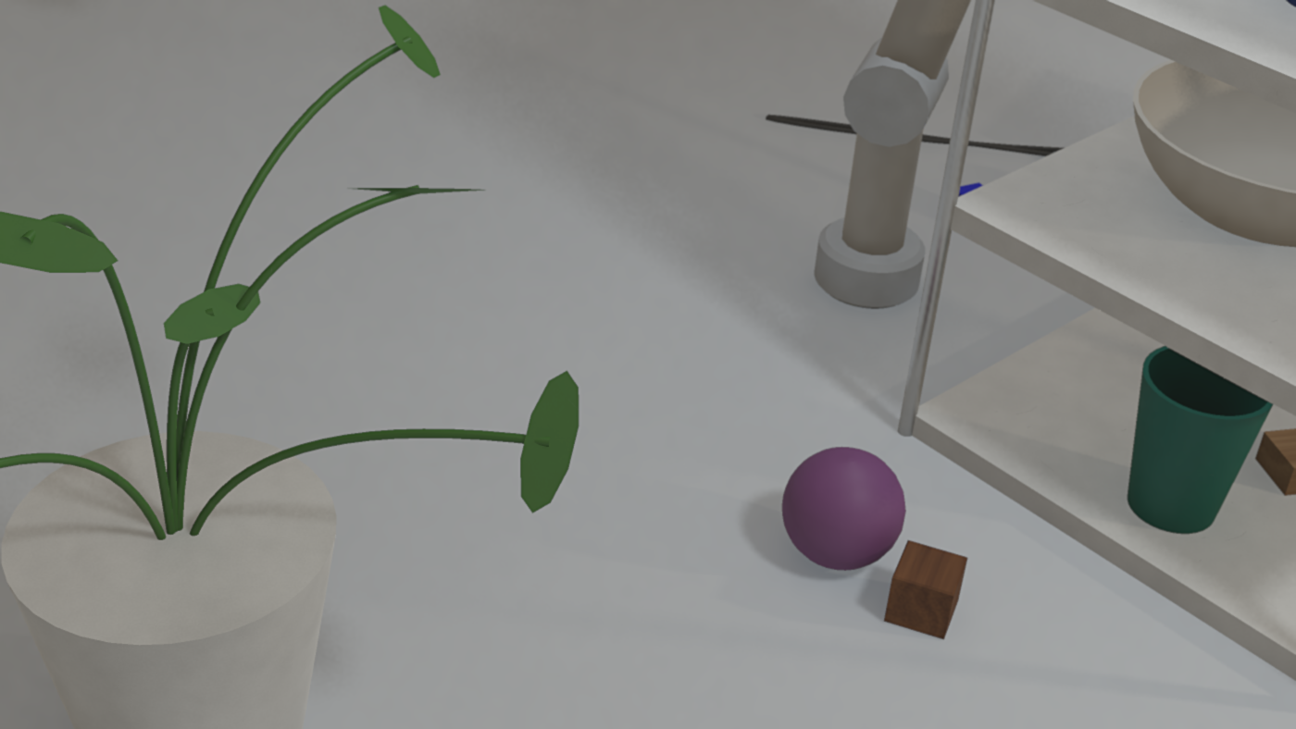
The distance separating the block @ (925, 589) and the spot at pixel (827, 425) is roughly 18.3 cm.
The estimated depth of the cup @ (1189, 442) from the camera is 94.1 cm.
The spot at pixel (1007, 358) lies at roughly 111.6 cm from the camera.
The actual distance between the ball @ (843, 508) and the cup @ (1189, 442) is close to 19.0 cm.
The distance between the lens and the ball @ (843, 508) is 92.3 cm.
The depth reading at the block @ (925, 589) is 91.1 cm.
